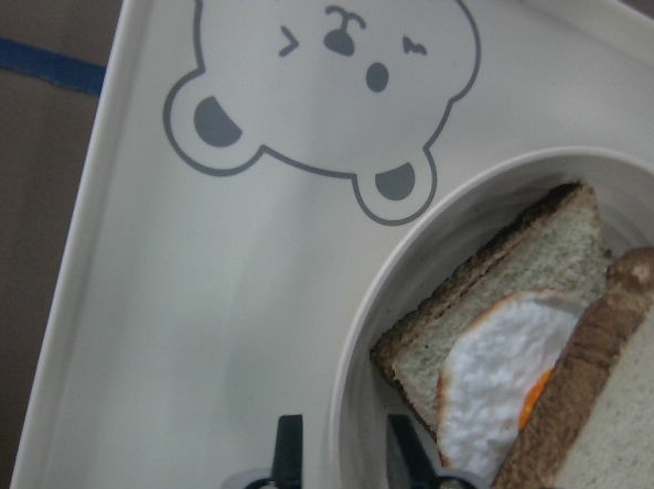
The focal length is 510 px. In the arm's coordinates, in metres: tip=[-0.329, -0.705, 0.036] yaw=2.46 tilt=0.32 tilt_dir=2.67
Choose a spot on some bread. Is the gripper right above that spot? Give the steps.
Bread: pixel (551, 248)
Where the gripper would land: (307, 412)
Error right in the picture ≈ 0.087 m
Error up in the picture ≈ 0.061 m
Picture right, in the arm's axes = (cos(yaw), sin(yaw)) = (cos(2.46), sin(2.46)) = (-0.777, 0.630)
Picture up, in the arm's axes = (-sin(yaw), cos(yaw)) = (-0.630, -0.777)
Move = error right * picture right + error up * picture up = 0.087 * (-0.777, 0.630) + 0.061 * (-0.630, -0.777) = (-0.106, 0.007) m
New position = tip + move = (-0.329, -0.705) + (-0.106, 0.007) = (-0.435, -0.698) m
Length of the move = sqrt((-0.106)^2 + 0.007^2) = 0.106 m
Lined up (within 0.02 m)? 0.106 >= 0.02, so no
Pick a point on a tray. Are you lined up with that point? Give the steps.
Tray: pixel (246, 206)
Where the gripper would land: (307, 412)
Error right in the picture ≈ -0.022 m
Error up in the picture ≈ 0.078 m
Picture right, in the arm's axes = (cos(yaw), sin(yaw)) = (cos(2.46), sin(2.46)) = (-0.777, 0.630)
Picture up, in the arm's axes = (-sin(yaw), cos(yaw)) = (-0.630, -0.777)
Move = error right * picture right + error up * picture up = -0.022 * (-0.777, 0.630) + 0.078 * (-0.630, -0.777) = (-0.032, -0.074) m
New position = tip + move = (-0.329, -0.705) + (-0.032, -0.074) = (-0.361, -0.779) m
Length of the move = sqrt((-0.032)^2 + (-0.074)^2) = 0.081 m
Lined up (within 0.02 m)? 0.081 >= 0.02, so no
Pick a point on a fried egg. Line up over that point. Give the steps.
Fried egg: pixel (497, 363)
Where the gripper would land: (307, 412)
Error right in the picture ≈ 0.062 m
Error up in the picture ≈ 0.021 m
Picture right, in the arm's axes = (cos(yaw), sin(yaw)) = (cos(2.46), sin(2.46)) = (-0.777, 0.630)
Picture up, in the arm's axes = (-sin(yaw), cos(yaw)) = (-0.630, -0.777)
Move = error right * picture right + error up * picture up = 0.062 * (-0.777, 0.630) + 0.021 * (-0.630, -0.777) = (-0.061, 0.023) m
New position = tip + move = (-0.329, -0.705) + (-0.061, 0.023) = (-0.390, -0.682) m
Length of the move = sqrt((-0.061)^2 + 0.023^2) = 0.065 m
Lined up before moving (within 0.02 m)? 0.065 >= 0.02, so no
